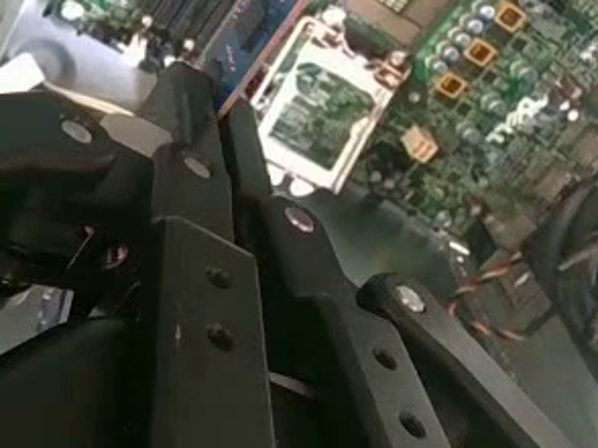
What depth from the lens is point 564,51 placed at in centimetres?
36.1

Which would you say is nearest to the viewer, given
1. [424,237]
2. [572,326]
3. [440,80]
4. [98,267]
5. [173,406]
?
[173,406]

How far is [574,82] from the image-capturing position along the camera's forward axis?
0.365 meters

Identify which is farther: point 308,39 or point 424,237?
point 424,237

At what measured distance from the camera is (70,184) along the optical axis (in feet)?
0.335

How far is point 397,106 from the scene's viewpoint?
365mm

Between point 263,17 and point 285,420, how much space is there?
85 mm

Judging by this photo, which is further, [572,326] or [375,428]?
[572,326]

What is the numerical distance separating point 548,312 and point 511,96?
9.4cm

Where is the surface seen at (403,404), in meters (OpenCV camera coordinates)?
(0.010, 0.018, 0.088)

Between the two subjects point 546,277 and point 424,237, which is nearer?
point 546,277

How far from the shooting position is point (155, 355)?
0.248 feet

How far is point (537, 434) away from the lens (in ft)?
0.343

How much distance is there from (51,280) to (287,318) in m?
0.032

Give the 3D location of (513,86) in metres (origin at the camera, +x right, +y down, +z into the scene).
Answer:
(0.093, -0.061, 0.368)

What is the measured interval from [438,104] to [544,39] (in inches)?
2.01

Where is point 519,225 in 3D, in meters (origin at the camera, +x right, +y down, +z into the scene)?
(0.098, -0.001, 0.384)

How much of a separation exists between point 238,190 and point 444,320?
1.40 inches

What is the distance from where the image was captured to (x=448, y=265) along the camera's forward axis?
405 millimetres

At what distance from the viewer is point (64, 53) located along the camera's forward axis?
337mm

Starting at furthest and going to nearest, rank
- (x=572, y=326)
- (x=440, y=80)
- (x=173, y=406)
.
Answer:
(x=440, y=80)
(x=572, y=326)
(x=173, y=406)

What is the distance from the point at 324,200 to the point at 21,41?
15.5 centimetres

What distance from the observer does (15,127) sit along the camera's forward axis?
9.9 centimetres
